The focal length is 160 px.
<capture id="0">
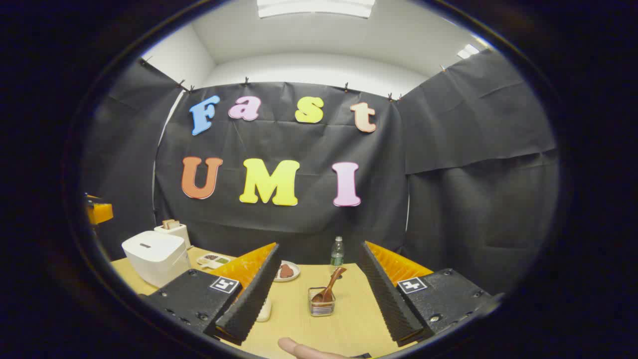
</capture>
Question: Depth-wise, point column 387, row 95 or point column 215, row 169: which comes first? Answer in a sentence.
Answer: Between point column 215, row 169 and point column 387, row 95, the nearer to the camera turns out to be point column 215, row 169.

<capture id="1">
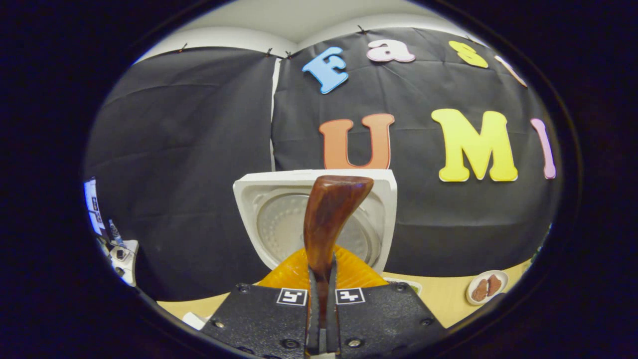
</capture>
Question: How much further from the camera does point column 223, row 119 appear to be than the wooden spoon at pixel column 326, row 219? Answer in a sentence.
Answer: The extra depth of point column 223, row 119 over the wooden spoon at pixel column 326, row 219 is 60.5 cm.

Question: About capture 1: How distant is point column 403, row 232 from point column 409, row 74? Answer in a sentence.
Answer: A string stretched from point column 409, row 74 to point column 403, row 232 would measure 69.5 cm.

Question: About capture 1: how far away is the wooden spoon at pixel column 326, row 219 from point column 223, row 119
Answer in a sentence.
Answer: The distance of point column 223, row 119 from the wooden spoon at pixel column 326, row 219 is about 90.3 cm.

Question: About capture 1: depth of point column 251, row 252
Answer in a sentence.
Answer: Relative to the camera, point column 251, row 252 sits at a depth of 76.4 cm.

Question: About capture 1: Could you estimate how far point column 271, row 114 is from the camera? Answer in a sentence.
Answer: The photo places point column 271, row 114 at a depth of 76.8 cm.

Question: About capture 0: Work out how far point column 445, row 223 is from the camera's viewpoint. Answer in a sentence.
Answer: The distance between the lens and point column 445, row 223 is 63.1 cm.

